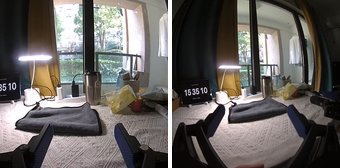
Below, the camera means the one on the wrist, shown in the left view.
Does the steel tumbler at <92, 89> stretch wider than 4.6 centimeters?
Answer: Yes.
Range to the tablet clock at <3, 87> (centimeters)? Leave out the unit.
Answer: 56.5
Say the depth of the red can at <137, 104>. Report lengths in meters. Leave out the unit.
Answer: 0.439
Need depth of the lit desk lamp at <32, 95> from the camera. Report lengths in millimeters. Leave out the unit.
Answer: 582
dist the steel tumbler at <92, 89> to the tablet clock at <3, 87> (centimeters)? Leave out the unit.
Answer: 53.3
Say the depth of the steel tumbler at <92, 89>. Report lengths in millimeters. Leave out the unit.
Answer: 533
